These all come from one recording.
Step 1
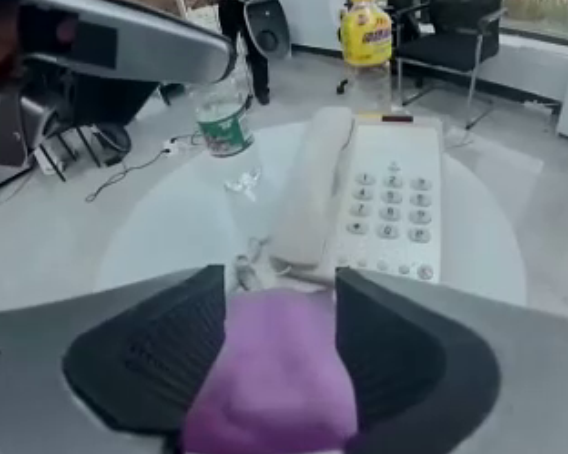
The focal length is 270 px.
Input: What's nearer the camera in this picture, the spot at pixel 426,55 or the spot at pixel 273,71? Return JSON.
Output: {"result": "spot at pixel 426,55"}
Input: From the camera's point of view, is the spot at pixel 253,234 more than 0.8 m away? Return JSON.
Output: {"result": false}
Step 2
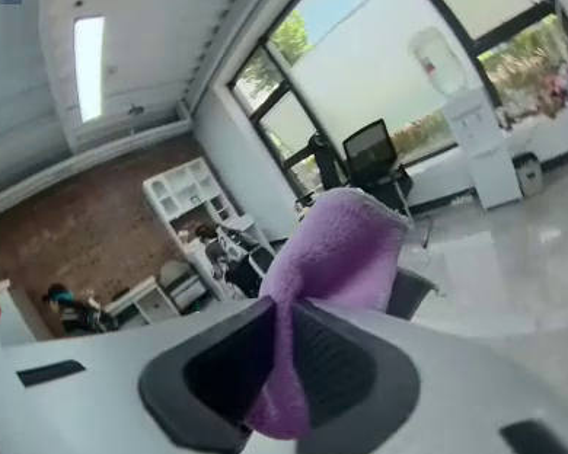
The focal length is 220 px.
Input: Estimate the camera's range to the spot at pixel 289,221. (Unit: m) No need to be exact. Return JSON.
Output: {"result_m": 3.38}
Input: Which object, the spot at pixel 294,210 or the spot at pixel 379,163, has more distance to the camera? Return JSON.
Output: {"result": "spot at pixel 294,210"}
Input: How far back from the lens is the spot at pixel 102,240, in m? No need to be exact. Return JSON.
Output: {"result_m": 2.60}
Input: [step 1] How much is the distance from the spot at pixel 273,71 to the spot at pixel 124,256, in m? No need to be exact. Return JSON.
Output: {"result_m": 2.93}
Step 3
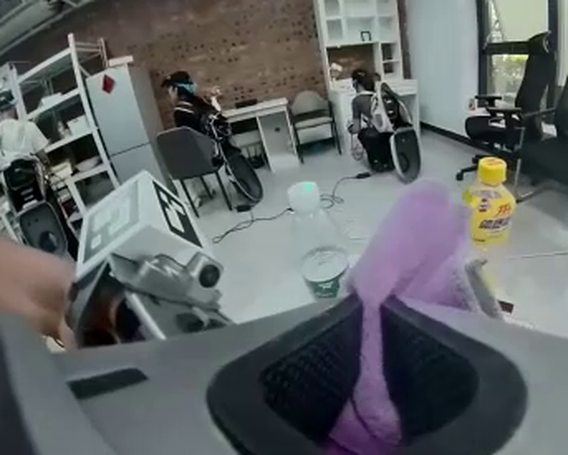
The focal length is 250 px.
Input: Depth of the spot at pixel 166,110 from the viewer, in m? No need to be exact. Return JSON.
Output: {"result_m": 3.10}
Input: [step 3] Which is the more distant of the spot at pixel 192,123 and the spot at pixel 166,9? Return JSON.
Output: {"result": "spot at pixel 166,9"}
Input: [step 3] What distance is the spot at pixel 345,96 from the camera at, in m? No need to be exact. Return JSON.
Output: {"result_m": 2.49}
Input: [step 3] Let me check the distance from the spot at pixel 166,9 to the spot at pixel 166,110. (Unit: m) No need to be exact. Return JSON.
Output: {"result_m": 1.27}
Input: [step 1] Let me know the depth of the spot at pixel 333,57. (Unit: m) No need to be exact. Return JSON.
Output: {"result_m": 2.67}
